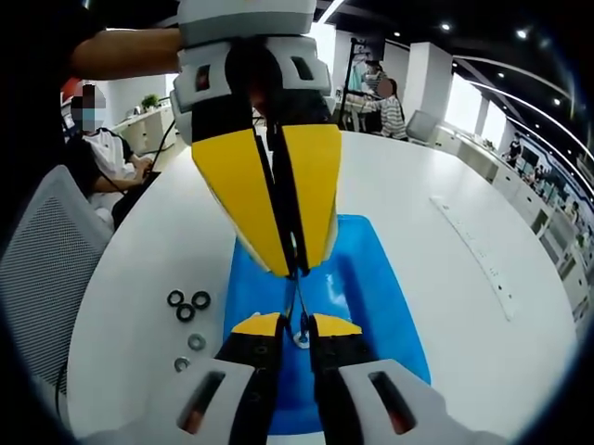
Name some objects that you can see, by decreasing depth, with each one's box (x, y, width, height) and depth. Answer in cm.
- white cabinet: [111, 107, 65, 49]; 228.4 cm
- white cabinet: [433, 129, 29, 27]; 221.0 cm
- gray mesh chair: [406, 110, 33, 36]; 161.9 cm
- blue plastic tray: [224, 215, 207, 220]; 18.0 cm
- black rubber ring: [167, 290, 18, 17]; 15.6 cm
- black rubber ring: [176, 303, 20, 20]; 14.8 cm
- silver metal washer: [293, 331, 17, 18]; 14.0 cm
- silver metal washer: [187, 334, 19, 17]; 12.9 cm
- silver metal washer: [174, 357, 16, 16]; 11.1 cm

